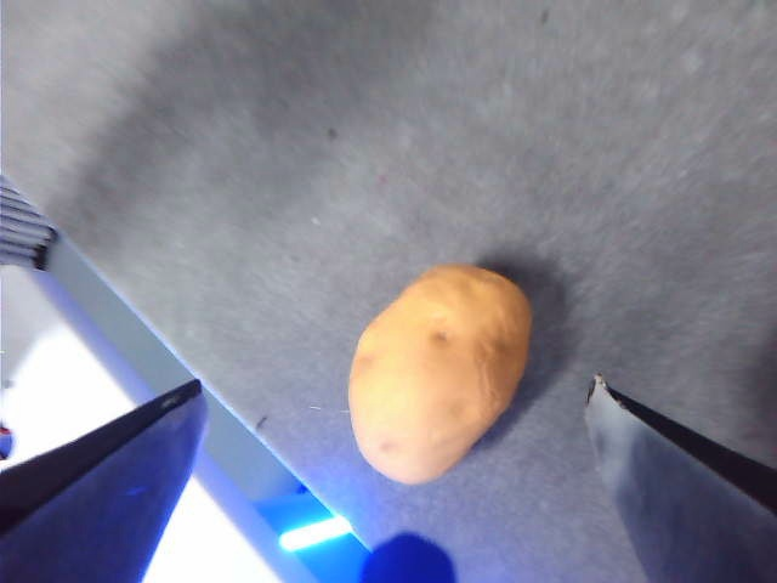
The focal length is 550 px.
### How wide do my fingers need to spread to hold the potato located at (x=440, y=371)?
~2.4 in

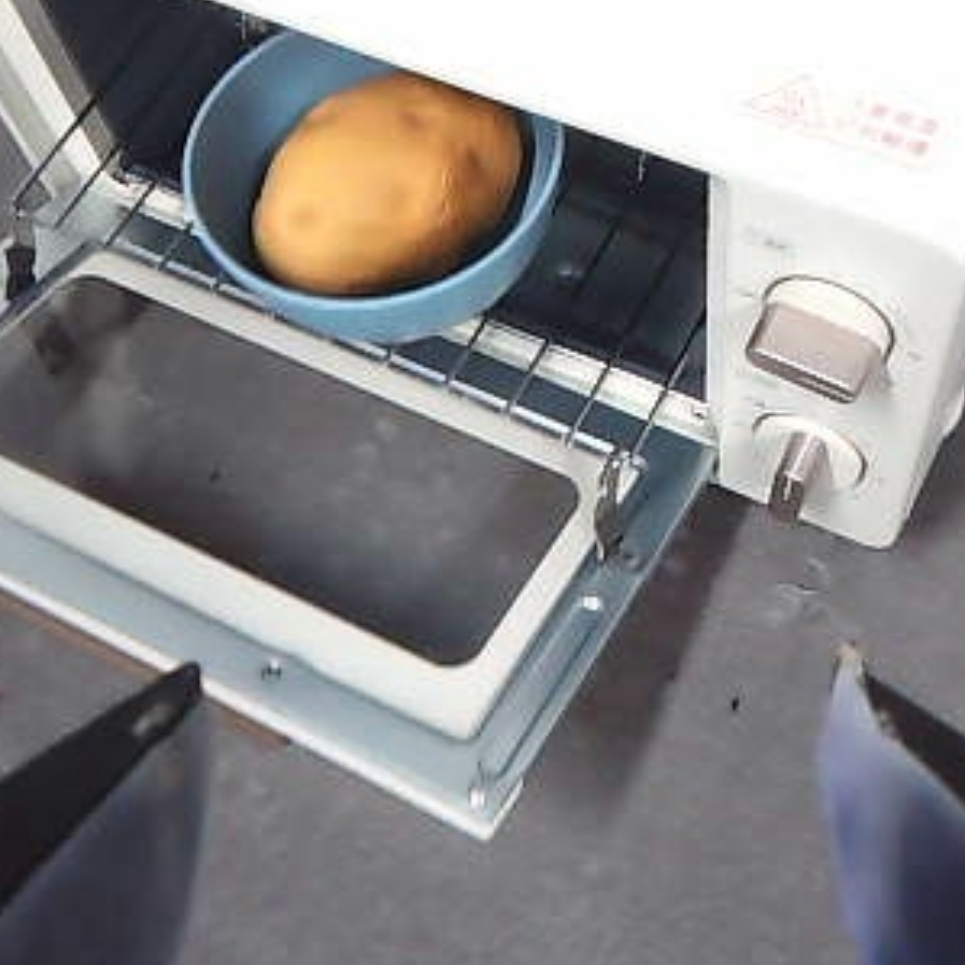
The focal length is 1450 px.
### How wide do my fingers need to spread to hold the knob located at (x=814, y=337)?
~1.4 in

